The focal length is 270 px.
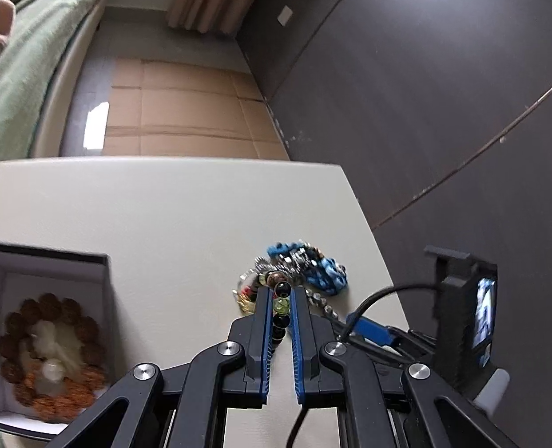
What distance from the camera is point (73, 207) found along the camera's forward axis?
0.19 m

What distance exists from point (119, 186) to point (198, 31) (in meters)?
1.43

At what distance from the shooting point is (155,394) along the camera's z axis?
59mm

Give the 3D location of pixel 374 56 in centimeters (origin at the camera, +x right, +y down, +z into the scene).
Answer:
(29.3, -50.5, 67.2)

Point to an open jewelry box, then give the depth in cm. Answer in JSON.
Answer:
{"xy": [46, 252], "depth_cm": 12.2}

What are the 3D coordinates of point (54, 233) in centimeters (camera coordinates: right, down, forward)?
(-18.4, 0.8, 17.2)

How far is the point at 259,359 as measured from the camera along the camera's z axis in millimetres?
75

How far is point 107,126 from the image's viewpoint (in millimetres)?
735

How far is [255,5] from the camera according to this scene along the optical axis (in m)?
1.20

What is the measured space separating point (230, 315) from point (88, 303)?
117 millimetres

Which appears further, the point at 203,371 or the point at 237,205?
the point at 237,205

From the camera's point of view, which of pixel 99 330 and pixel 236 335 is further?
pixel 99 330

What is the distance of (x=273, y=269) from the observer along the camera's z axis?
10.00 inches

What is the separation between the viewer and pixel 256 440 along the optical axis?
170mm

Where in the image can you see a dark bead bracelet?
(282,309)

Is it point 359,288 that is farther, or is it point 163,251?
point 359,288

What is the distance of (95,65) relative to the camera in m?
0.81

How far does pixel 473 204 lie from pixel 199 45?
1.43 m

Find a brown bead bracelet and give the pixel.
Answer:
(51, 307)

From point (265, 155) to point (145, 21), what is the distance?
3.668ft

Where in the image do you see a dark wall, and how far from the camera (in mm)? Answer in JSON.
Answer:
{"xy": [455, 94], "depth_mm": 496}
